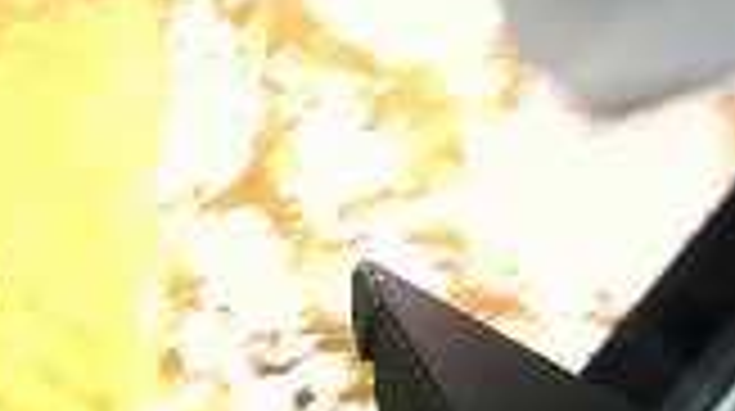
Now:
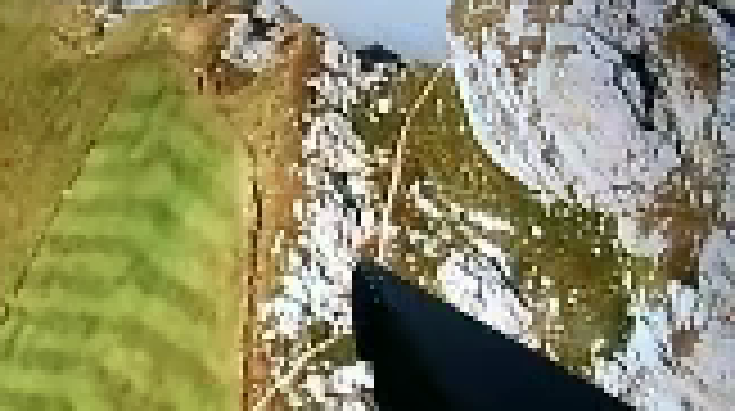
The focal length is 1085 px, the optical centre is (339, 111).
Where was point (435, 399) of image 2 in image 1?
on the gripper
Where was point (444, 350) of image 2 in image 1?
on the gripper
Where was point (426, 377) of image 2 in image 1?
on the gripper
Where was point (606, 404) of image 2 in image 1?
on the gripper
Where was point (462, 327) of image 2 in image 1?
on the gripper
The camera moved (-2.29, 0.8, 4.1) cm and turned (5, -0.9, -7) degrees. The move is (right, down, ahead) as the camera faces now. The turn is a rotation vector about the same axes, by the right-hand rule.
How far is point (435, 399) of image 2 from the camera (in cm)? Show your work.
In image 1: it moves with the camera, so can't triangulate
Estimated depth ≈ 12.9 cm
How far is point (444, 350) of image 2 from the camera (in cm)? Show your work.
In image 1: it moves with the camera, so can't triangulate
Estimated depth ≈ 12.9 cm
